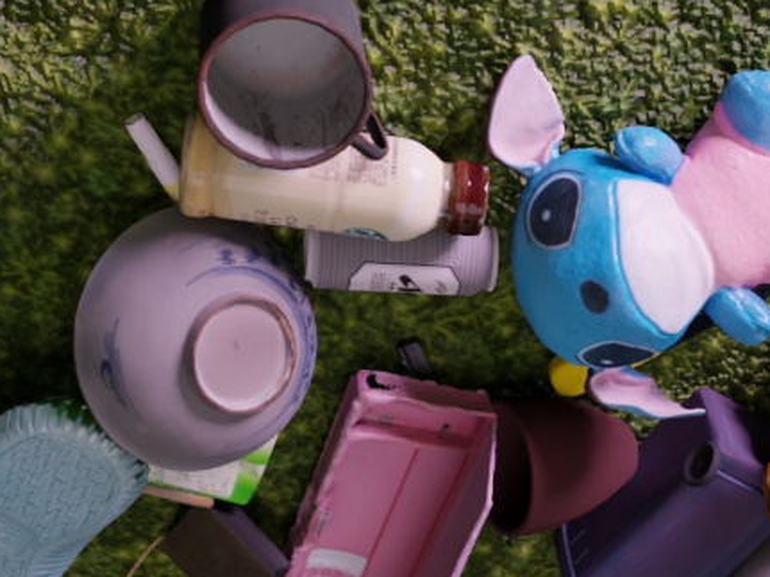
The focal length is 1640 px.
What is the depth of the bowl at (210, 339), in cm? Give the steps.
Edges: (175, 208), (175, 469)
True size ≈ 14.3 cm
Size in the image = 469 - 208 = 261 px
Depth = focal length · true size / size in the image = 1640 · 14.3 / 261 = 89.9 cm
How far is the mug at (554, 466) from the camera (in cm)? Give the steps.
Edges: (495, 466), (637, 466)
True size ≈ 9.0 cm
Size in the image = 637 - 495 = 142 px
Depth = focal length · true size / size in the image = 1640 · 9.0 / 142 = 103.9 cm
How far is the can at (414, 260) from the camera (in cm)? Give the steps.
Edges: (304, 265), (499, 260)
True size ≈ 11.1 cm
Size in the image = √((499 - 304)² + (265 - 260)²) = 195 px
Depth = focal length · true size / size in the image = 1640 · 11.1 / 195 = 93.4 cm
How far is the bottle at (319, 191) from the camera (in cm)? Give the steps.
Edges: (180, 161), (487, 200)
True size ≈ 16.6 cm
Size in the image = √((487 - 180)² + (200 - 161)²) = 309 px
Depth = focal length · true size / size in the image = 1640 · 16.6 / 309 = 88.1 cm
